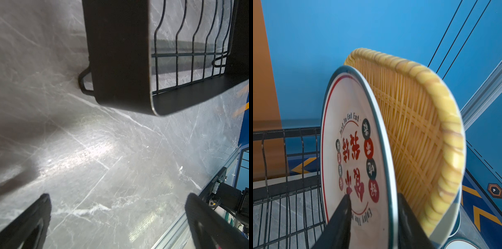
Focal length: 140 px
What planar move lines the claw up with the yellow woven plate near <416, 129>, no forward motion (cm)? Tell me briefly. 3 cm right and 4 cm up, roughly.
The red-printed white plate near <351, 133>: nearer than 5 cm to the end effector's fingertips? no
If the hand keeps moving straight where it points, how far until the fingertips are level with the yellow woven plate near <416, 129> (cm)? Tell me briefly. Looks like 3 cm.
